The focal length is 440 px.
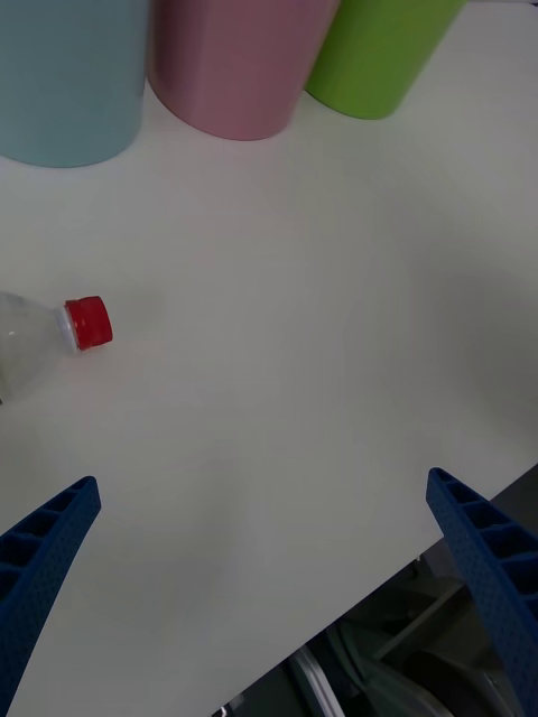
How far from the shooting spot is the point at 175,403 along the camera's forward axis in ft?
0.932

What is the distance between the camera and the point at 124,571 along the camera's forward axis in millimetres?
232

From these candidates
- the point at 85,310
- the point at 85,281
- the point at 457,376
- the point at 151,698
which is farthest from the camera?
the point at 457,376

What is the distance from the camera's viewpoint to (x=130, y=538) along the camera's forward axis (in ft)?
0.789

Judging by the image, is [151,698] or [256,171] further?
[256,171]

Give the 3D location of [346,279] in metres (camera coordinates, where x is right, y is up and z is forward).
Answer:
(0.068, 0.070, 0.380)

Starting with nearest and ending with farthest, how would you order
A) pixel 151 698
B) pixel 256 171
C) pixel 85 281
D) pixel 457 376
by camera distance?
pixel 151 698 → pixel 85 281 → pixel 457 376 → pixel 256 171

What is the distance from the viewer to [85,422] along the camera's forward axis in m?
0.263

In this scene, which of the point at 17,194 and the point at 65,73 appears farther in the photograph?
the point at 17,194

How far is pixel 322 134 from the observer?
0.468 metres

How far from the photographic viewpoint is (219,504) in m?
0.262

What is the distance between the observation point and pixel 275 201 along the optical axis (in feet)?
1.323

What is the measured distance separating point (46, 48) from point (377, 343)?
297mm

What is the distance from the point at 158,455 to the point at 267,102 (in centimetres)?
32.7

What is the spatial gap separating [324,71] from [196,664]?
53.1 centimetres

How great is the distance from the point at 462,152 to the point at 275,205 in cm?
28.7

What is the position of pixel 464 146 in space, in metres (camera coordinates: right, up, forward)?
(0.243, 0.265, 0.539)

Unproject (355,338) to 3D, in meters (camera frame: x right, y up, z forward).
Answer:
(0.070, 0.017, 0.350)

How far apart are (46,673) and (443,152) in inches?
23.37

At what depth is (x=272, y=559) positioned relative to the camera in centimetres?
25.6

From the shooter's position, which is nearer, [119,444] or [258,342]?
[119,444]

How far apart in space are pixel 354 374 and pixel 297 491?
10.2 cm

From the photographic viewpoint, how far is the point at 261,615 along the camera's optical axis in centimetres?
24.2
